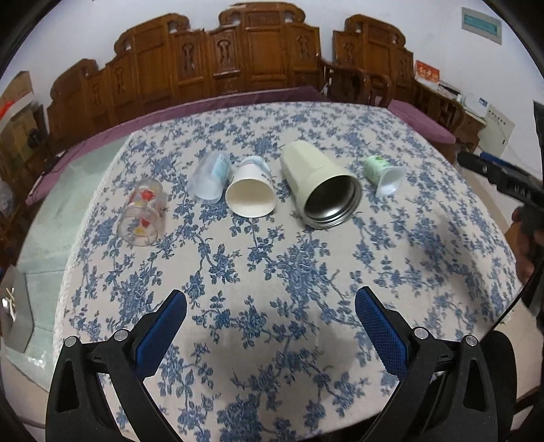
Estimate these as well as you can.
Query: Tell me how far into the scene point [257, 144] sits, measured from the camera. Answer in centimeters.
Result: 44.3 centimeters.
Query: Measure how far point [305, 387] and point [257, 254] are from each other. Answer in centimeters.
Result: 17.8 centimeters.
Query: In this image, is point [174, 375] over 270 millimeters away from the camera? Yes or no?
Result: No.
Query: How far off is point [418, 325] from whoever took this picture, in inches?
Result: 8.0 inches.
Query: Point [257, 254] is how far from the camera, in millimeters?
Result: 276 millimeters.
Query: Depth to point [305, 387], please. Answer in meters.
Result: 0.174 meters.
